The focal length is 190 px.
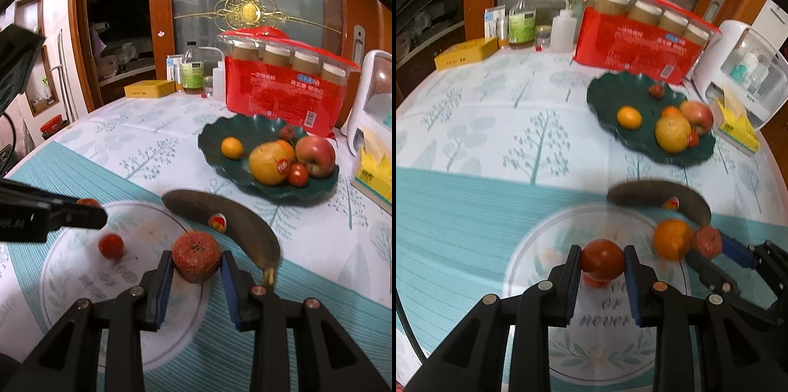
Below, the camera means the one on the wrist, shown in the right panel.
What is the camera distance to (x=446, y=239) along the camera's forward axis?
0.16m

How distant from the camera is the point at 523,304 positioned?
0.204 ft

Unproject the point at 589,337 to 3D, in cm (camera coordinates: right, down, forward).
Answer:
(-0.4, 13.7, 14.2)

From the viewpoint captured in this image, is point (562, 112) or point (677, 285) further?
point (562, 112)

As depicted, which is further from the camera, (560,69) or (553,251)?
(560,69)

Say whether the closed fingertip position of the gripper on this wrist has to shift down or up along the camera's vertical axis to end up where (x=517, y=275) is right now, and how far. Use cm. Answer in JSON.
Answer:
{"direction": "down", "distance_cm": 3.5}

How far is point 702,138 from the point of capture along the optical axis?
0.932 feet

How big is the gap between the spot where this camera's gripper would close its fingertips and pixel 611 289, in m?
0.07

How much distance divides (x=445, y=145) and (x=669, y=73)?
489mm

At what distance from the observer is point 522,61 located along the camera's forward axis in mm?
333

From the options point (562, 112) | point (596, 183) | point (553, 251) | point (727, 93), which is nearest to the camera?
point (553, 251)

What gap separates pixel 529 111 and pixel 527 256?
0.21m

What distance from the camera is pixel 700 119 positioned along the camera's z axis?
25.1 centimetres

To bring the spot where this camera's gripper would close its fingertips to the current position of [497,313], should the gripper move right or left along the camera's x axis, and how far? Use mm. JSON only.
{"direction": "left", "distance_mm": 45}

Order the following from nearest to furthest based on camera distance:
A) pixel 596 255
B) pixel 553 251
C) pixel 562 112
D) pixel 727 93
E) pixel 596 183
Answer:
pixel 596 255, pixel 553 251, pixel 596 183, pixel 562 112, pixel 727 93

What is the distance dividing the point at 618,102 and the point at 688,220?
0.728ft

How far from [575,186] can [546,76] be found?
0.26 metres

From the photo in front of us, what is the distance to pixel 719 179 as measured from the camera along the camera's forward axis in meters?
0.27

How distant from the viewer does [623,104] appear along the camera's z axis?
0.952 feet

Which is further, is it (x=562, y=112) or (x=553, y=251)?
(x=562, y=112)

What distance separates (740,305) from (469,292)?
9.35 inches

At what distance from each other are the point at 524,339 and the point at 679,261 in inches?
7.75

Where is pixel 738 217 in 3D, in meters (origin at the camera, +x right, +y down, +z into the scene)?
(0.247, 0.034, 0.241)

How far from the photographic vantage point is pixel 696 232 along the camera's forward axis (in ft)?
0.47

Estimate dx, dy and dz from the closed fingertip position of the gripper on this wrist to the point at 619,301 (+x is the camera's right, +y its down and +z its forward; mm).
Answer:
(22, 65, 35)

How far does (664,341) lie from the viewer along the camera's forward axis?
0.143 feet

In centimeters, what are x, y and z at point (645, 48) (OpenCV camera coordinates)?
(11.0, -32.0, 29.2)
